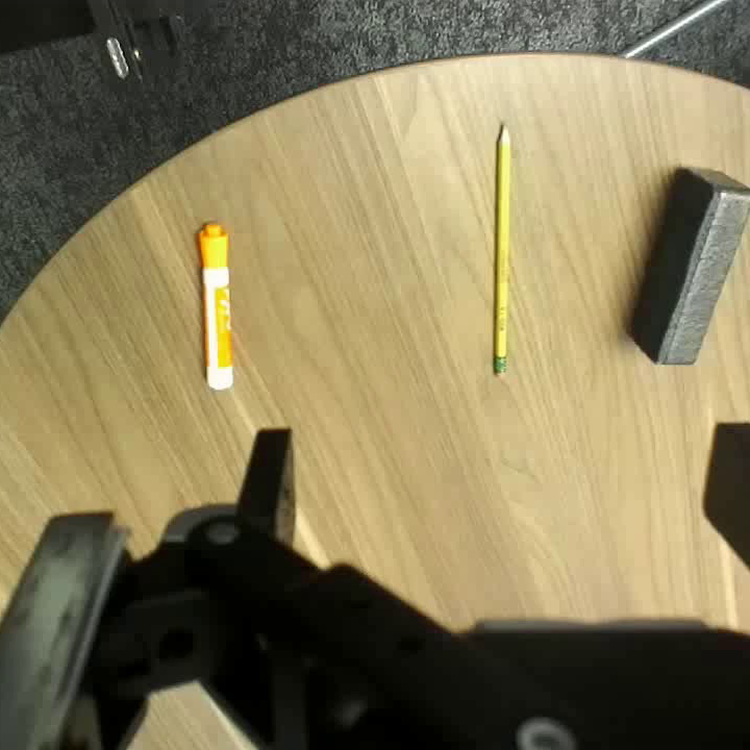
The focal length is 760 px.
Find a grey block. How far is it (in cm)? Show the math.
Pixel: (707, 209)
Opposite edges: (661, 363), (718, 172)
Span in pixels = √((718 − 661)² + (363 − 172)²) = 199 px
Actual span ≈ 13.2 cm
Distance = focal length × actual span ÷ span in pixels = 760 × 13.2 ÷ 199 = 50.4 cm
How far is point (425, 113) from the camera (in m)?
0.49
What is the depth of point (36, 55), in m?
1.10
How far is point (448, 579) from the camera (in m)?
0.70
